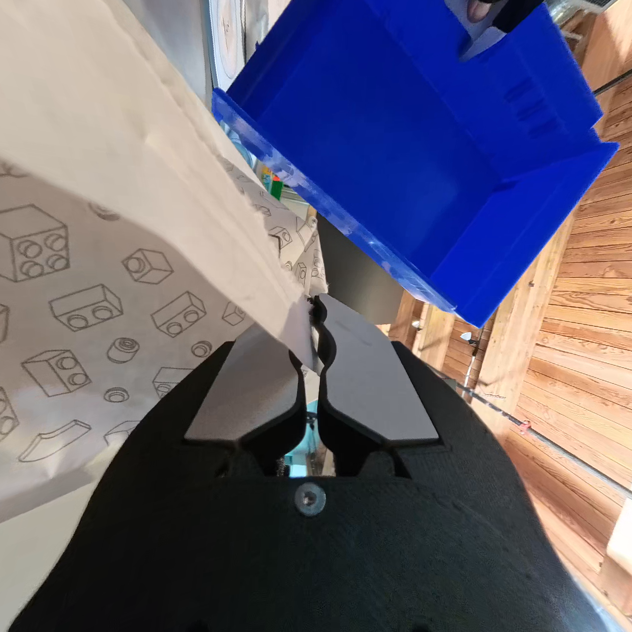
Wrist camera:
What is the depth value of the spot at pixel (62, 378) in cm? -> approx. 11.1 centimetres
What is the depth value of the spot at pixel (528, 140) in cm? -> approx. 27.9 centimetres
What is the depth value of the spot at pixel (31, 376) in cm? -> approx. 10.5 centimetres
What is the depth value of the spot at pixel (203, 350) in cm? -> approx. 13.4 centimetres
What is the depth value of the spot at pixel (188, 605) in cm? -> approx. 3.8 centimetres
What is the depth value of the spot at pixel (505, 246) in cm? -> approx. 28.1 centimetres
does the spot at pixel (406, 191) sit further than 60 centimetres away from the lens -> no
